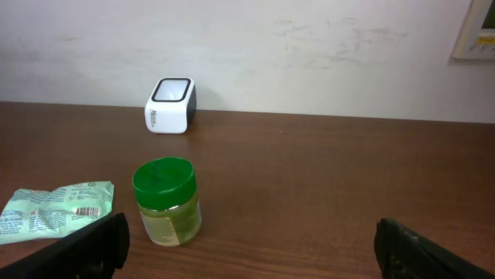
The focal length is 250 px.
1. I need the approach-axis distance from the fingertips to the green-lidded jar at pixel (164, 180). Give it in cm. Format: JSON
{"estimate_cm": 14.7}
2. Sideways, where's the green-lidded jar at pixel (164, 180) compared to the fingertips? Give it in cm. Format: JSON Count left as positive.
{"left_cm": 8.5}
